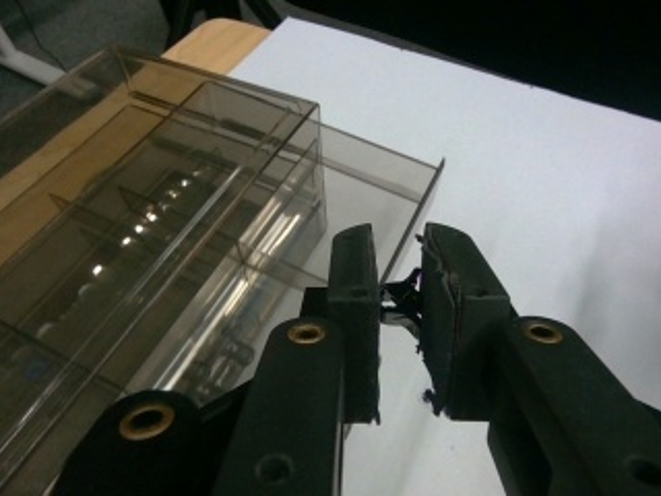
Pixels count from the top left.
How long would a straight line from the point at (x=641, y=354) to the point at (x=69, y=420) be in mm? Reply in plain English.

They're about 289 mm apart.

Find the depth of the point at (x=269, y=298). Give it in mm. Reply in plain English.

The depth is 255 mm.

what's the real distance the point at (x=498, y=87) to the point at (x=575, y=257)
Give it in mm. Reply in plain English.

They're about 183 mm apart.

Which of the point at (x=641, y=354) or the point at (x=575, y=257) is the shorter distance from the camera? Reply in plain English.

Should be the point at (x=641, y=354).

